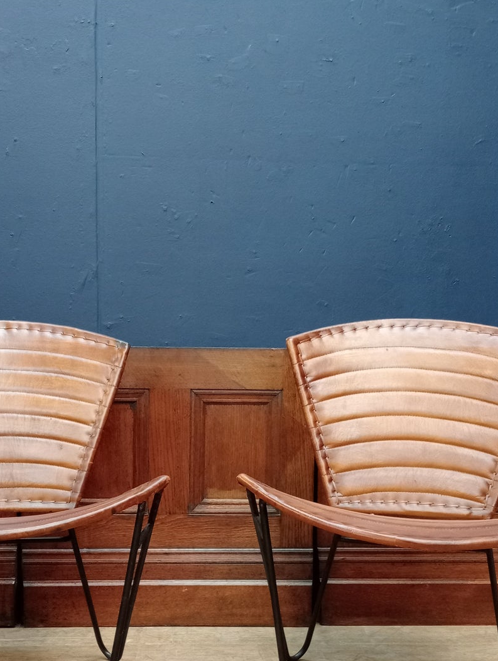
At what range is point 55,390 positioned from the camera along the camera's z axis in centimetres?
174

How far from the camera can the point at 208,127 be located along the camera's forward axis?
2110 mm

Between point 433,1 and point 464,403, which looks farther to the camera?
point 433,1

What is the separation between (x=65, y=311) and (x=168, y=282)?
288mm

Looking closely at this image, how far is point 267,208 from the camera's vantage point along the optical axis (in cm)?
212

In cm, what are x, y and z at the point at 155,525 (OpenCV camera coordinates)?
(-26, 53, 202)

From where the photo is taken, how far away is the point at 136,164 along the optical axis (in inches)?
82.1

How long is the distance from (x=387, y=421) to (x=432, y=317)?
492mm

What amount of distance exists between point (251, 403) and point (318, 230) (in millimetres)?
504

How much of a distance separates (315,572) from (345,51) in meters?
1.38

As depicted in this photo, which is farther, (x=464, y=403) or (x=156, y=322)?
(x=156, y=322)

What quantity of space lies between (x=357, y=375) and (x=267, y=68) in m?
0.90

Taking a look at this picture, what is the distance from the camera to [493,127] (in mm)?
2212

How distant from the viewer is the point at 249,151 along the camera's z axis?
2.12 meters

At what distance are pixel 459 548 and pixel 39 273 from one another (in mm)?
1332

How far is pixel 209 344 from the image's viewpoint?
2.08 m

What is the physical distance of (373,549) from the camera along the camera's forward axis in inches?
78.7

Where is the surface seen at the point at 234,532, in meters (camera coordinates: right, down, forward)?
(-0.04, 0.54, 1.98)

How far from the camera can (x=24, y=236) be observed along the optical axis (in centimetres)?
204

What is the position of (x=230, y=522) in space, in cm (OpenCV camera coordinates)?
(-5, 51, 198)
